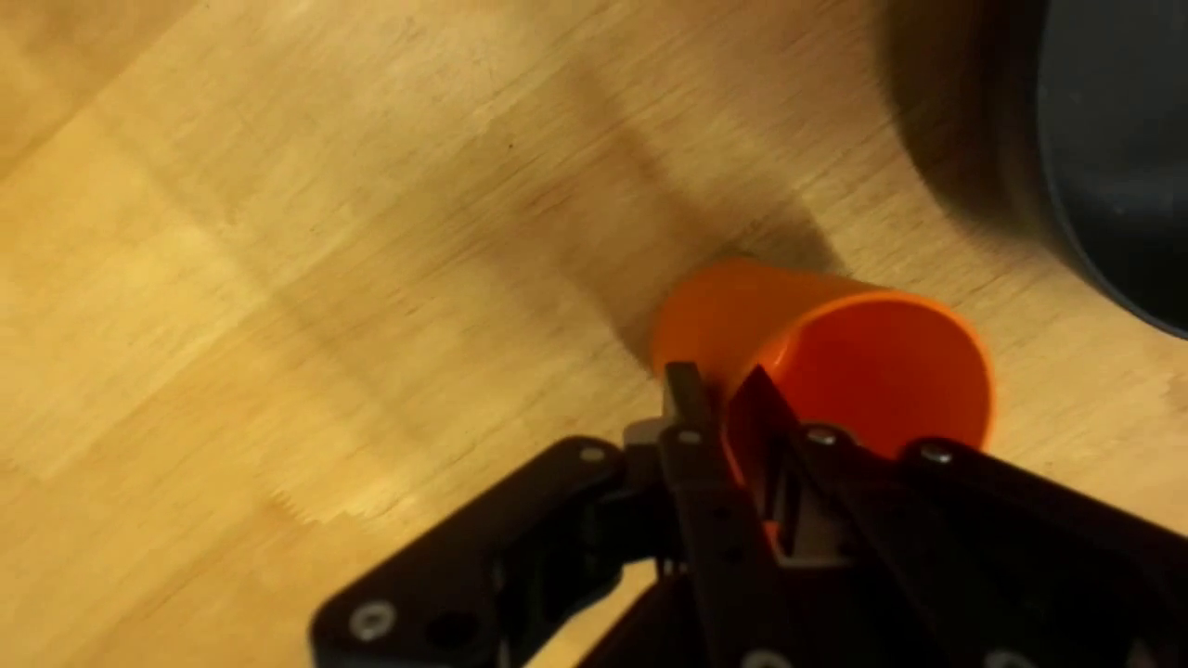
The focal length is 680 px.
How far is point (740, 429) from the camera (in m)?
0.16
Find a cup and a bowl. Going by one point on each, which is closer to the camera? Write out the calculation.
Cup: pixel (887, 361), depth ≈ 20.3 cm
Bowl: pixel (1124, 159), depth ≈ 22.5 cm
Comparison: 20.3 < 22.5
Answer: cup
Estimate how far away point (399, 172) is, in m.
0.22
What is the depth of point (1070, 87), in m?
0.22
